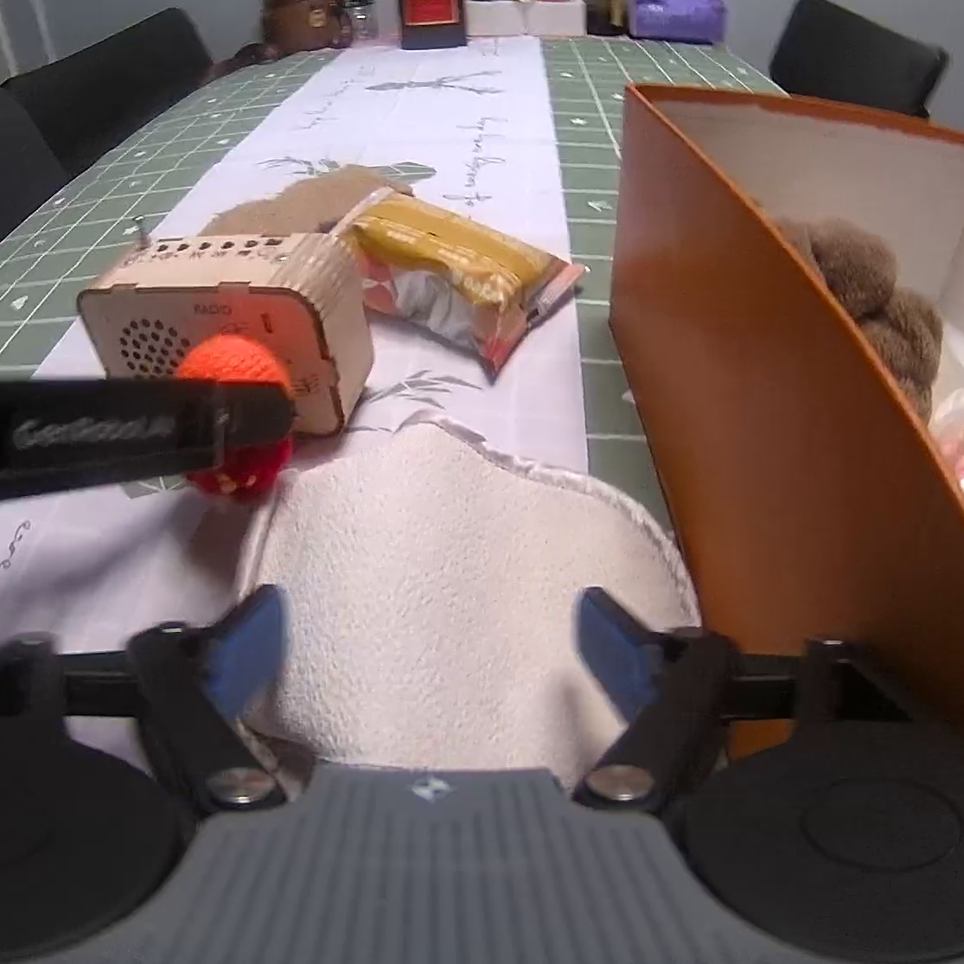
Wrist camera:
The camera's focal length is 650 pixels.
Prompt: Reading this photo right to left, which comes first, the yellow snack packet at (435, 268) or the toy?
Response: the yellow snack packet

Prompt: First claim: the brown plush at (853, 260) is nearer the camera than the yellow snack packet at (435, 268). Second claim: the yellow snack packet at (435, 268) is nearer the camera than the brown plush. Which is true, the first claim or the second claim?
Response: the first claim

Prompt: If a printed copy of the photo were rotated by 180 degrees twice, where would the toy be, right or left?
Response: left

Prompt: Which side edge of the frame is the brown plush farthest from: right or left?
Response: left

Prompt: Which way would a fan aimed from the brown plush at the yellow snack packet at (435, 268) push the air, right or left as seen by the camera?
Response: left

